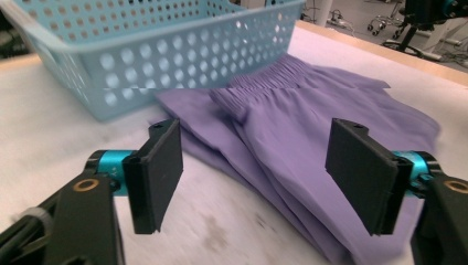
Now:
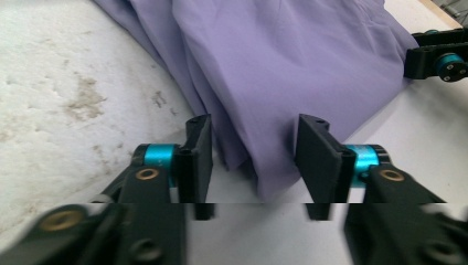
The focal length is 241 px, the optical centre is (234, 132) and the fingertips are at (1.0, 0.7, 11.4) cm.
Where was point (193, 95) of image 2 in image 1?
[286, 209]
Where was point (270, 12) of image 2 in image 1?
[314, 127]
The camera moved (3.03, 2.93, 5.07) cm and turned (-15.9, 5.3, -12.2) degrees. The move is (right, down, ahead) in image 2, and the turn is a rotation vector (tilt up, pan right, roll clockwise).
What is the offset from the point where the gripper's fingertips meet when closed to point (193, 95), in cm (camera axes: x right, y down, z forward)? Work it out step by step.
In image 1: (286, 209)
Lens distortion: small
With the camera's turn undone = (286, 209) rotated by (15.9, -5.3, 12.2) degrees = (252, 146)
Parallax in x = 252 - 193 = 59 px
Pixels from centre = 252 - 234 = 18 px
Depth = (focal length * move right - pixels from centre * move ahead) / parallax = (241 * 3.03 - 18 * 5.07) / 59 = (730.23 - 91.26) / 59 = 638.97 / 59 = 10.8 cm
Right of the camera = (x - centre x) * depth / focal length = (193 - 234) * 10.8 / 241 = -1.8 cm
Down from the camera = (y - centre y) * depth / focal length = (95 - 132) * 10.8 / 241 = -1.7 cm
From the fingertips = (right, down, depth) - fingertips = (-1.8, -1.7, 10.8) - (1.0, 0.7, 11.4) = (-2.8, -2.4, -0.6) cm
Between the fingers? no
